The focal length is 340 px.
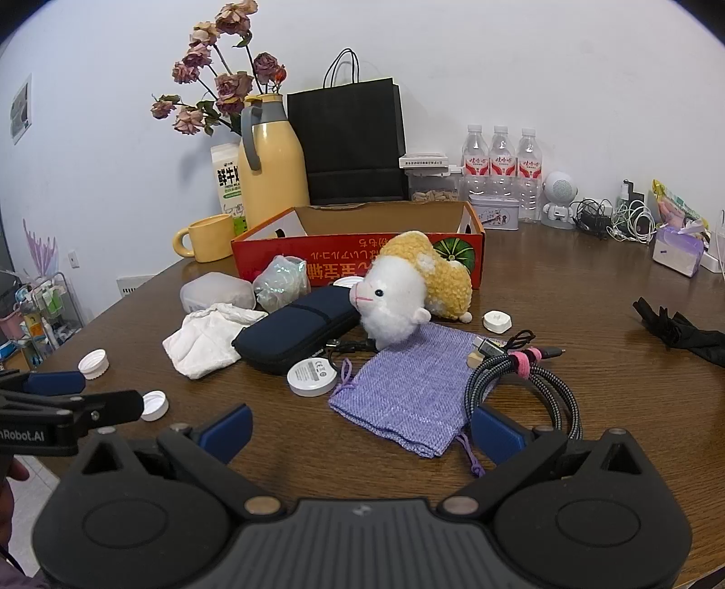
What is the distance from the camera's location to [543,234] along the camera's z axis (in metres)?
0.601

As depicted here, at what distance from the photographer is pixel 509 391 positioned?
0.775ft

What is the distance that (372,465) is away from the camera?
7.66 inches

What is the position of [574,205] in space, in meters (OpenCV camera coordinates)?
(0.496, -0.282, 0.640)

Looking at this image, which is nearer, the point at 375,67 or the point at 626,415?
the point at 626,415

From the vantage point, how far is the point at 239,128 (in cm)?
65.8

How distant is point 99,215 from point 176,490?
152.4 centimetres

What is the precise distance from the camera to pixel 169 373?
29.3 cm

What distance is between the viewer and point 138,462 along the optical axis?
6.2cm

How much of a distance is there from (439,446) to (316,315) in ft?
0.544

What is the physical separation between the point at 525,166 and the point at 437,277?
1.744 feet

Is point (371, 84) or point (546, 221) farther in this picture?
point (546, 221)

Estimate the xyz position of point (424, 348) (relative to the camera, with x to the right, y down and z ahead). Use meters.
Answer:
(0.054, 0.019, 0.293)

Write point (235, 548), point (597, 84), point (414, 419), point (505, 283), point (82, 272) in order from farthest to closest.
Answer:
point (82, 272) > point (597, 84) > point (505, 283) > point (414, 419) > point (235, 548)

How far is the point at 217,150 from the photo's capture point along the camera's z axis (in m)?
0.658

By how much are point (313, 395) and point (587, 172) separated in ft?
2.659

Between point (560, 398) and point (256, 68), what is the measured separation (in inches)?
29.54

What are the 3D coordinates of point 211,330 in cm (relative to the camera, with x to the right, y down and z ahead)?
(-14.9, 0.4, 30.9)

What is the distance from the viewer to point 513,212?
61.3 cm

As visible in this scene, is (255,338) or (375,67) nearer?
(255,338)

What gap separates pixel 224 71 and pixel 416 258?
86.9cm

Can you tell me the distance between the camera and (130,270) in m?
1.128

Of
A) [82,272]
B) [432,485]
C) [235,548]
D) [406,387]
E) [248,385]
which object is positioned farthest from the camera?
[82,272]
